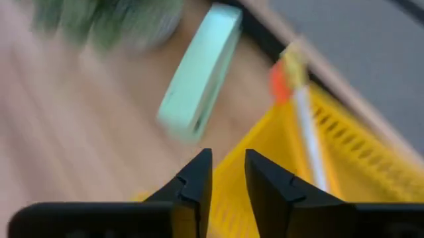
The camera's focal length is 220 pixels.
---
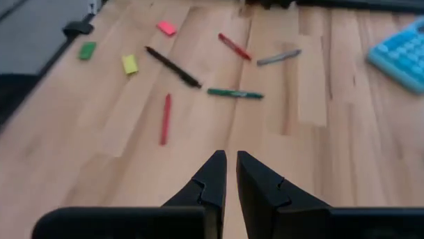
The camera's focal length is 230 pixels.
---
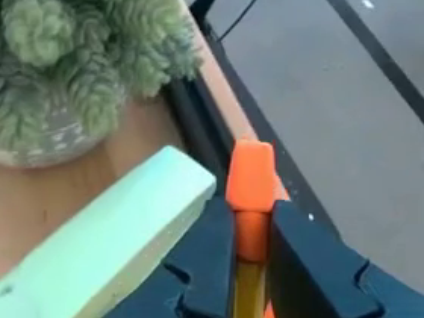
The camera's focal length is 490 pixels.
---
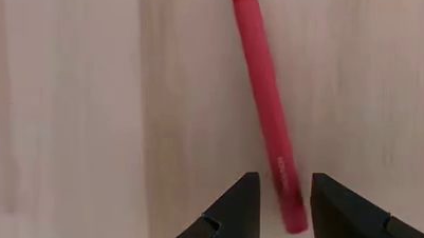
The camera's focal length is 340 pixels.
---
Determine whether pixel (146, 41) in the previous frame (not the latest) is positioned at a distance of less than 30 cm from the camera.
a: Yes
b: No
a: Yes
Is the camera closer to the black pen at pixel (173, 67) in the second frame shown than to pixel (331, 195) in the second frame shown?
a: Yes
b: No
b: No
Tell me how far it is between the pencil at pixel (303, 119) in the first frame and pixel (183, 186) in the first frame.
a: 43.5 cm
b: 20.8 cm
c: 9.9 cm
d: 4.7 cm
c: 9.9 cm
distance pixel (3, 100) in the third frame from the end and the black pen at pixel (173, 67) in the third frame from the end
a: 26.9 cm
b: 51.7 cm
a: 26.9 cm
